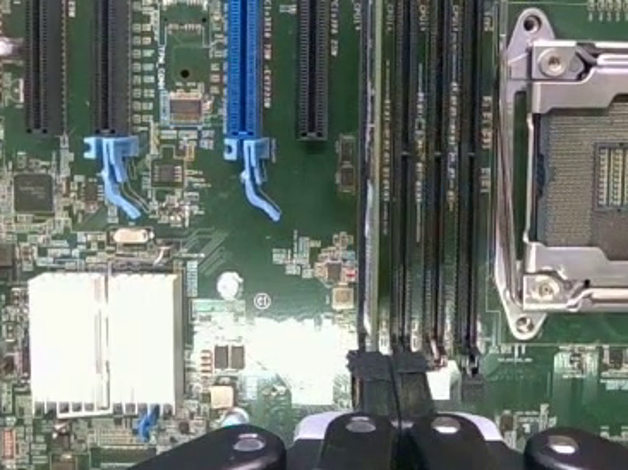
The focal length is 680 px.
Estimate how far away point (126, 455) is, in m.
0.21
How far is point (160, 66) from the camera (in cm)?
20.8
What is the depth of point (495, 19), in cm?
20.8
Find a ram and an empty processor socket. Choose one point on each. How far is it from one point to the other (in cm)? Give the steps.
Ram: at (369, 103), depth ≈ 20.8 cm
Empty processor socket: at (621, 172), depth ≈ 20.9 cm
Gap across the image ≈ 8.1 cm
Depth gap = 20.9 - 20.8 = 0.1 cm
Distance = √(gap across the image² + depth gap²) = √(8.1² + 0.1²) = 8.1 cm
